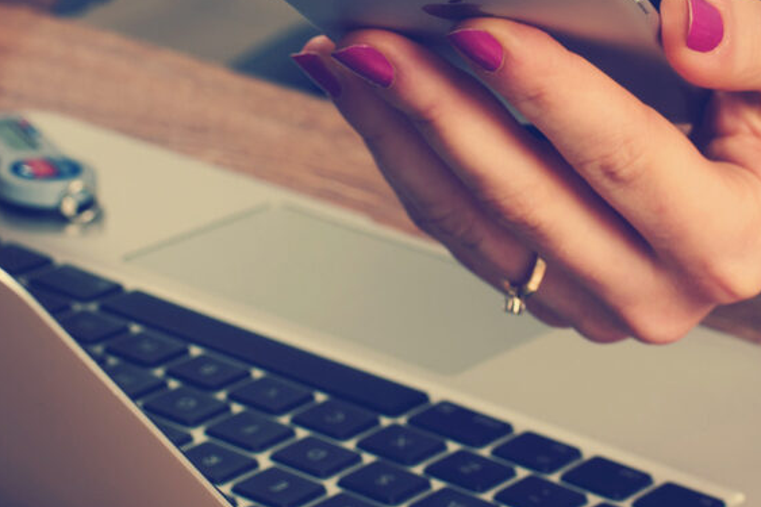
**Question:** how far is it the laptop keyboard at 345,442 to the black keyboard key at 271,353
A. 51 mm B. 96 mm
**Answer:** A. 51 mm

